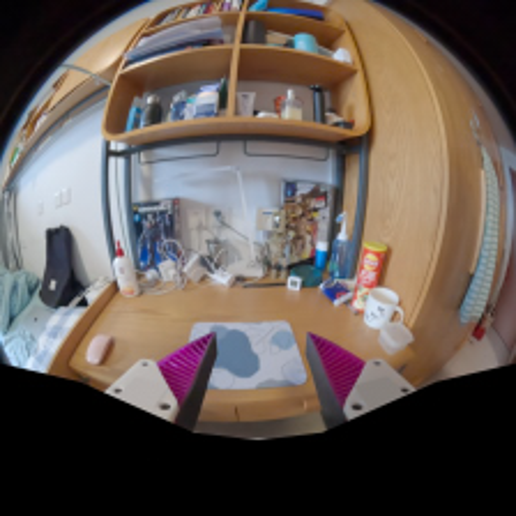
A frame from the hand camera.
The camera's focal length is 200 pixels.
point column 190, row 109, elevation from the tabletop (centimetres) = 60.6
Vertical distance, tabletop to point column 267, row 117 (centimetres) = 54.7
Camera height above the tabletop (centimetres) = 37.4
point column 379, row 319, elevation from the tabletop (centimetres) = 4.1
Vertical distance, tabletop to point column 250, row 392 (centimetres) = 0.0
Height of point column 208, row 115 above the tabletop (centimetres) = 56.6
